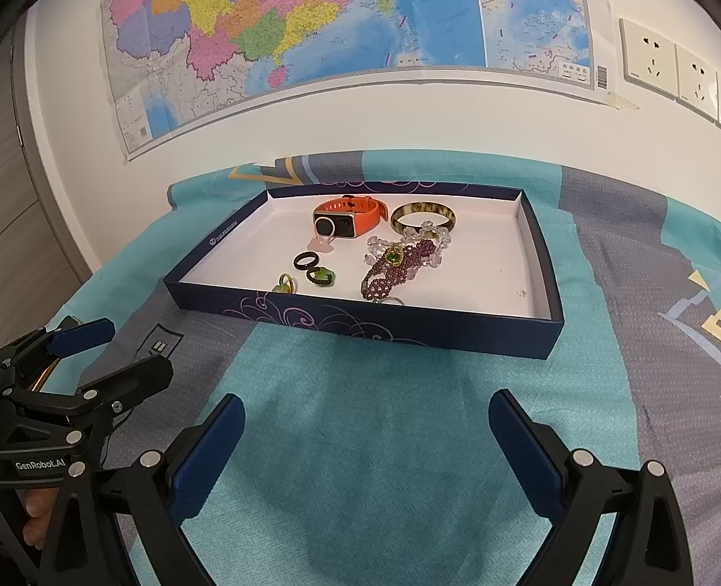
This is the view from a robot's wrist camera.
- what depth is point <582, 199> at
- Approximately 28.1 cm.
- Point <426, 72> — depth?
- Approximately 28.4 cm.
- Is the distance from the camera to point <173, 181> greater than the distance to point <241, 100>? Yes or no?
- Yes.
- Using depth, how far is point <582, 199> from point <449, 173>?
- Approximately 17.2 cm.
- Along the viewing direction, how far away is point <251, 292>?
- Approximately 18.8 cm.
